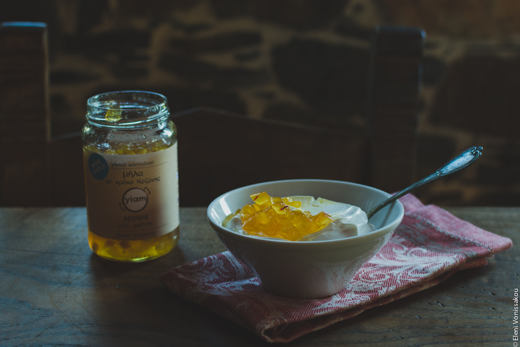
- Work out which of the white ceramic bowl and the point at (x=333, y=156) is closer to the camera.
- The white ceramic bowl.
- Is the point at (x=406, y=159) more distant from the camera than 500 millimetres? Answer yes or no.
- Yes.
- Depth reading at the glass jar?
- 519 millimetres.
